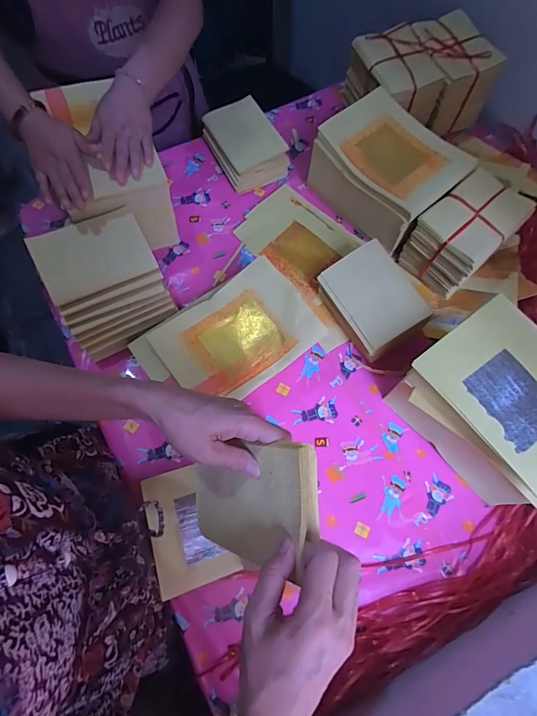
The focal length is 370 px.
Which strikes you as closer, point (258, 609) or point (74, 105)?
point (258, 609)

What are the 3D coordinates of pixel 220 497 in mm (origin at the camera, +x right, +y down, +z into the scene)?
(-49, 143, 378)

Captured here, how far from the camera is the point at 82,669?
0.28 metres

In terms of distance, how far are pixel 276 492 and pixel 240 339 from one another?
292mm

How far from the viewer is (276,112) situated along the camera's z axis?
822 millimetres

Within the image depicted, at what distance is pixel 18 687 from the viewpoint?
0.20 metres

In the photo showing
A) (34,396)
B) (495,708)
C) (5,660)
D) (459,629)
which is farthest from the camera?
(459,629)

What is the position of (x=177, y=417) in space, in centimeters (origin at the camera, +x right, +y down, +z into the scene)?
(-7.7, 5.1, 31.2)

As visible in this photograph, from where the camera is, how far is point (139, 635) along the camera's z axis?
0.34 metres

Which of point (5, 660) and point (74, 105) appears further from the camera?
point (74, 105)

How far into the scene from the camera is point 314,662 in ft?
0.81

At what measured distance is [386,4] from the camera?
117.6cm

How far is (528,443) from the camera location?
0.45 metres

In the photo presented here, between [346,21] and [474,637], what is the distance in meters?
1.64

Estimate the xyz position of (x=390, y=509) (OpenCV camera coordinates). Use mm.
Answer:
(191, 237, 576)

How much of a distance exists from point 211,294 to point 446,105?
61.7cm

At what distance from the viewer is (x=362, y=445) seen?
1.996ft

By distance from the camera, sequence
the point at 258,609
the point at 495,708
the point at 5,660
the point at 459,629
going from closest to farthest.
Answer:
the point at 5,660 < the point at 258,609 < the point at 495,708 < the point at 459,629

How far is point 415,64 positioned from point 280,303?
54.8cm

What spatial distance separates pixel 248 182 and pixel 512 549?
30.52 inches

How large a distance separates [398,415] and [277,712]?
1.504 ft

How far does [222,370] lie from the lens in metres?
0.55

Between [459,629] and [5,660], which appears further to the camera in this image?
[459,629]
